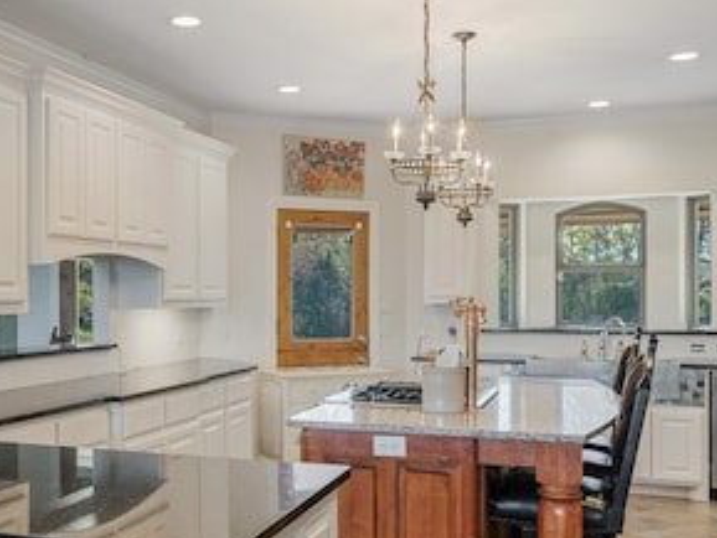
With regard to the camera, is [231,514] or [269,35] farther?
[269,35]

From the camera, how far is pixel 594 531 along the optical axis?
351cm

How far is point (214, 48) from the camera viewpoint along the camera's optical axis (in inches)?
191

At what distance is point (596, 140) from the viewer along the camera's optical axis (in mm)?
7138

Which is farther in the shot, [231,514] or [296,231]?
[296,231]

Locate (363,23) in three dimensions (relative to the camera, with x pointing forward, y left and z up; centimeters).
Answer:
(448, -1, 120)

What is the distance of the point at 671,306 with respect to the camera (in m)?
7.26

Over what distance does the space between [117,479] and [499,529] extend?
2.13 m

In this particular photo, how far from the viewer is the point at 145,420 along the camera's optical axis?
455cm

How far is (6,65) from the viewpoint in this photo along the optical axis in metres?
3.74

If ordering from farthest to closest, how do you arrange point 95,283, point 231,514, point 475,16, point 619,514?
1. point 95,283
2. point 475,16
3. point 619,514
4. point 231,514

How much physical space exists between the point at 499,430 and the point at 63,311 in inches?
107

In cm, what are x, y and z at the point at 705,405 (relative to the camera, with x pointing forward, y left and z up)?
(645, -230, -92)

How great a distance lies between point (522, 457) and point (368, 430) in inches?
21.5

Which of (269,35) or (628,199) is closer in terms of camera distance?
(269,35)

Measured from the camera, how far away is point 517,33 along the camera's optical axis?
4770 mm

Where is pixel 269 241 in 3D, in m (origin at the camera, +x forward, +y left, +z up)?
(6.76, 0.68, 0.20)

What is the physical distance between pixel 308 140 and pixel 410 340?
1790 mm

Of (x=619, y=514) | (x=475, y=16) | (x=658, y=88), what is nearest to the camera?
(x=619, y=514)

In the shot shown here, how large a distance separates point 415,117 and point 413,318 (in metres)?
1.58

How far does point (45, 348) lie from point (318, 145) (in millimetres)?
3019

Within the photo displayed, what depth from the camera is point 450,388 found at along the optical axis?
3673 mm

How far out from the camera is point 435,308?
290 inches
